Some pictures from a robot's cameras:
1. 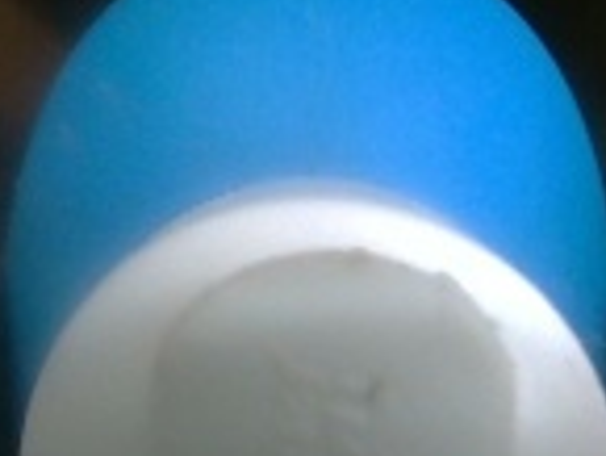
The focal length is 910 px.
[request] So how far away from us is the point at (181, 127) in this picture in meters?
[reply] About 0.071 metres
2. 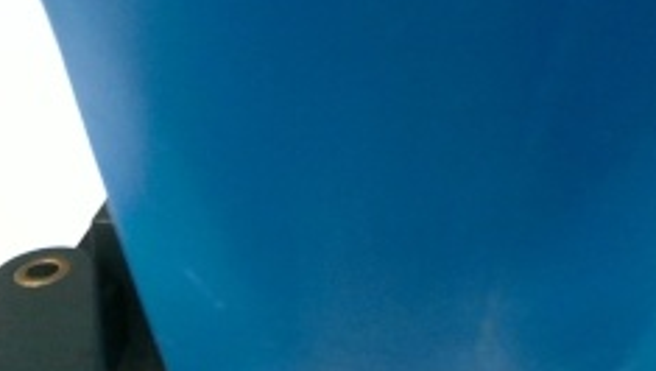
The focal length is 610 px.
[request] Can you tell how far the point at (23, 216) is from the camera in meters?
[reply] About 0.193 metres
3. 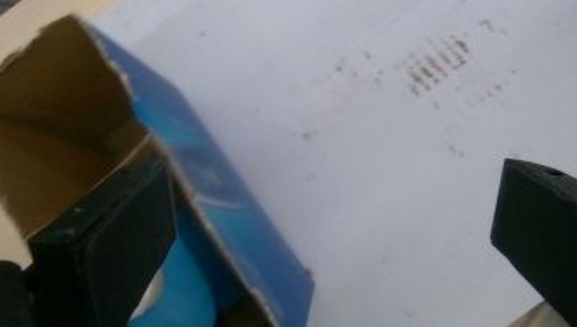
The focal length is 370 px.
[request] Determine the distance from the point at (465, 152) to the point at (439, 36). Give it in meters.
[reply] About 0.118 metres
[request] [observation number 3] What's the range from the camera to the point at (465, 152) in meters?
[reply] About 0.351 metres
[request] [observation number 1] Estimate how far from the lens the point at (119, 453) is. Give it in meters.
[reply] About 0.063 metres
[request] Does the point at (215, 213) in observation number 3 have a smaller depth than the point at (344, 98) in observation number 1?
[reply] No
